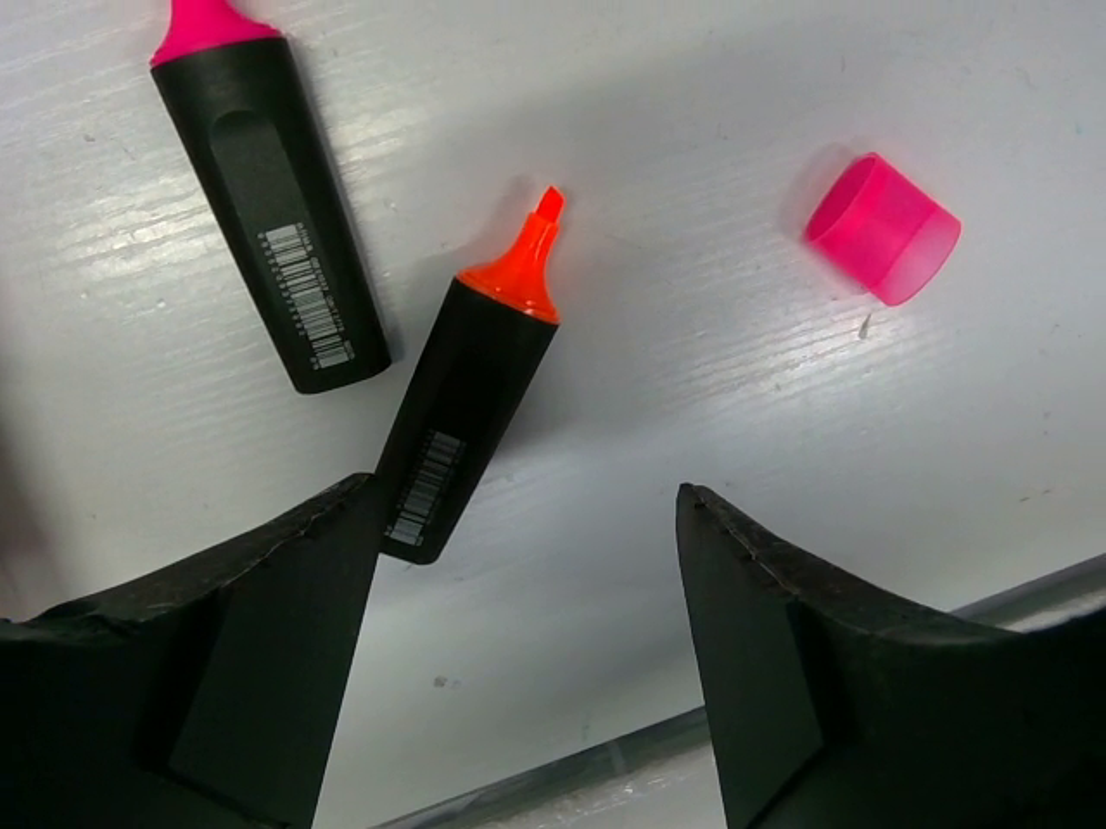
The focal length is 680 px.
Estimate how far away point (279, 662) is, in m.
0.097
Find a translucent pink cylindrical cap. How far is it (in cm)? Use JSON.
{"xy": [882, 228], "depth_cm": 16.8}
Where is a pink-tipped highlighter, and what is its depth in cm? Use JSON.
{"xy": [268, 199], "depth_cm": 14.2}
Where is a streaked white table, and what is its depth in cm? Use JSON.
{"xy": [726, 398], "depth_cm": 18.8}
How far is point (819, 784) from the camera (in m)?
0.072
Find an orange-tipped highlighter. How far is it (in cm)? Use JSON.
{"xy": [476, 406], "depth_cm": 16.3}
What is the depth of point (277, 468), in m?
0.174
